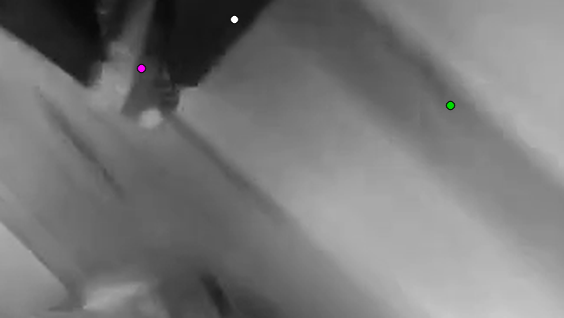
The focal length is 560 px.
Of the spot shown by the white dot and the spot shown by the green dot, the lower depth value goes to the spot shown by the white dot.
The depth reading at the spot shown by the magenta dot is 0.09 meters.
